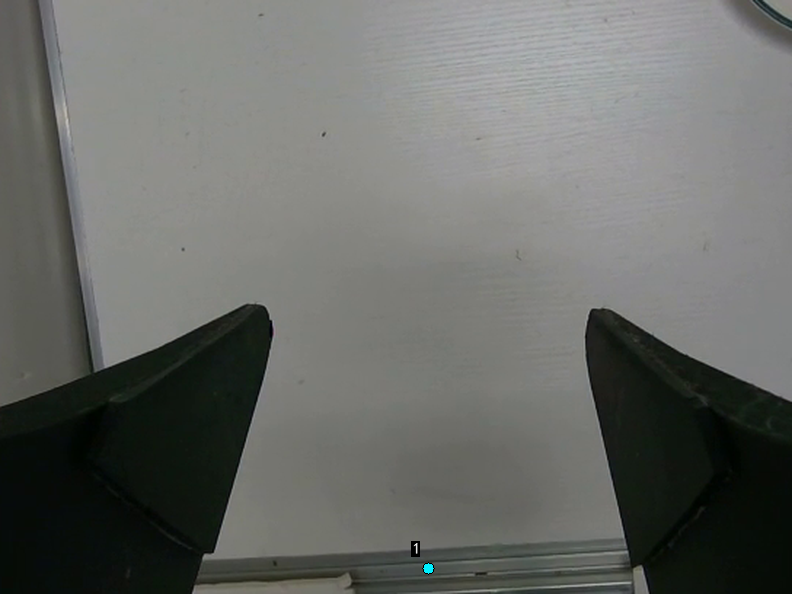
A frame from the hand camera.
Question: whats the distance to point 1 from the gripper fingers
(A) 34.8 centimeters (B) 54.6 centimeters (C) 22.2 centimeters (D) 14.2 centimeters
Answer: (A)

